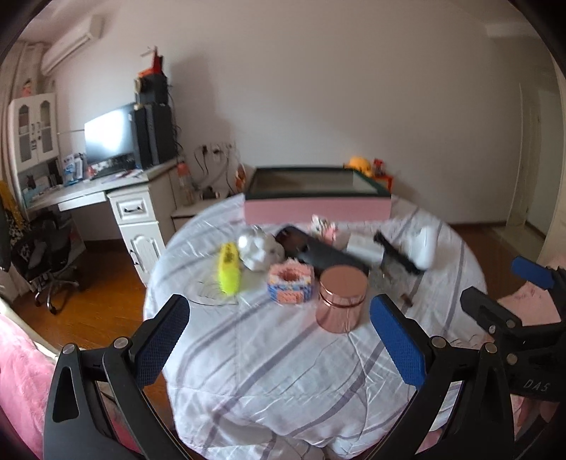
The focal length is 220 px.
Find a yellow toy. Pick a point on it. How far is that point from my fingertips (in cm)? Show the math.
Where the fingertips would meet: at (277, 289), depth ≈ 13.1 cm
Yellow toy: at (229, 267), depth ≈ 26.2 cm
Ahead = object depth − fingertip depth = 26.2 − 13.1 = 13.1 cm
Right of the fingertips ≈ -5.9 cm
Down from the fingertips ≈ 0.8 cm
Distance = √(ahead² + right² + down²) = √(13.1² + (-5.9)² + 0.8²) = 14.4 cm
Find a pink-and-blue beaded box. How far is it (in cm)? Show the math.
Location: (291, 283)
Edges: (266, 281), (314, 281)
Apparent span = 314 − 266 = 48 px
True span ≈ 5.0 cm
Depth = focal length × true span ÷ apparent span = 220 × 5.0 ÷ 48 = 22.9 cm
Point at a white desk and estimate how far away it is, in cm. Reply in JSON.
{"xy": [117, 198], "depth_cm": 92.0}
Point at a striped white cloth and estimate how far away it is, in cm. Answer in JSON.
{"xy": [283, 354], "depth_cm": 16.9}
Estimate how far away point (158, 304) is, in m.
0.232
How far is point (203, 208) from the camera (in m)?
1.214
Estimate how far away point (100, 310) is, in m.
1.019
